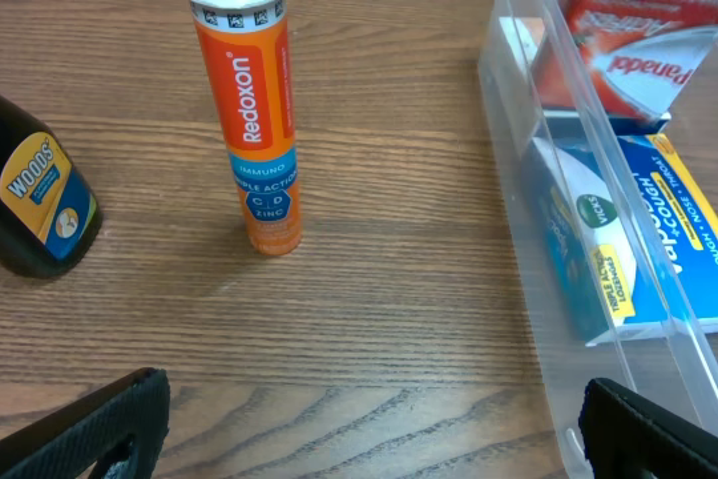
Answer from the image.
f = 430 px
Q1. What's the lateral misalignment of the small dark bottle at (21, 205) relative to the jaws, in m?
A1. left 0.139 m

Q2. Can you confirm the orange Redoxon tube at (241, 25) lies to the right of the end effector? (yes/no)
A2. no

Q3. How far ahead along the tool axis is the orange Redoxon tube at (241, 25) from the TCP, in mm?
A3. 63 mm

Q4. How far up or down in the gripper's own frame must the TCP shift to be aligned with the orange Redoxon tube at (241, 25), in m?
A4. up 0.073 m

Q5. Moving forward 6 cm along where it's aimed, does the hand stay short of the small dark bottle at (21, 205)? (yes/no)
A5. yes

